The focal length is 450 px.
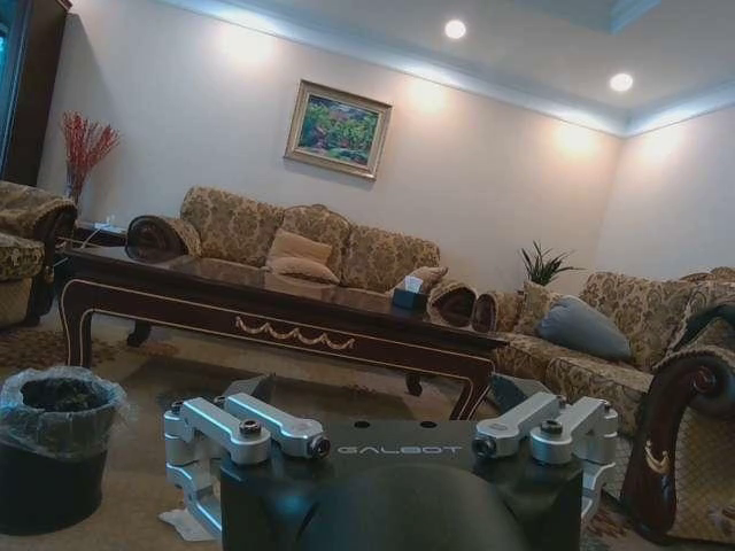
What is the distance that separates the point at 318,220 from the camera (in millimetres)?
3550

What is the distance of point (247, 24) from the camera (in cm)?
360.4

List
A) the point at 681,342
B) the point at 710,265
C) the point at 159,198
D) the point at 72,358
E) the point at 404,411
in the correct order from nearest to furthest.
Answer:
the point at 72,358 → the point at 681,342 → the point at 404,411 → the point at 710,265 → the point at 159,198

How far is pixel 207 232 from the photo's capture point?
11.034 ft

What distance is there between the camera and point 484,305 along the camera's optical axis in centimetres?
296.2

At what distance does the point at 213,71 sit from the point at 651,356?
3.628 m

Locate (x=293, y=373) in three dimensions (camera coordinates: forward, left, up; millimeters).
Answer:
(2459, 368, -520)

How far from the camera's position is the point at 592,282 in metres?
2.873

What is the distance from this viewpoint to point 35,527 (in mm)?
932

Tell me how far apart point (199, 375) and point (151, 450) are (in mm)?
748

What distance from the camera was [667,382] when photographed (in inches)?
58.86

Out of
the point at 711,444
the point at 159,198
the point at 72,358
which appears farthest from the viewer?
the point at 159,198

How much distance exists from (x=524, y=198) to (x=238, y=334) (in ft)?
10.479

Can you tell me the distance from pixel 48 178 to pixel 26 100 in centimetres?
57.4

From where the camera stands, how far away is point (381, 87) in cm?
380.0

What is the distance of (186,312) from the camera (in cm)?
165.3

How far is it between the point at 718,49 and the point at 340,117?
8.698 ft

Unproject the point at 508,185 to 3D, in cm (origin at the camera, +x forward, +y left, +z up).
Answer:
(401.9, -132.1, 83.7)

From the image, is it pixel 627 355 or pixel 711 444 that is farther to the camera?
pixel 627 355

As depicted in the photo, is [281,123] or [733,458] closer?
[733,458]

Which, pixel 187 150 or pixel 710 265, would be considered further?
pixel 187 150

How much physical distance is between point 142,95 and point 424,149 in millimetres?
2325

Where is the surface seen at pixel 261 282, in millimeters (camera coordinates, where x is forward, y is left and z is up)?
(1828, 404, -18)
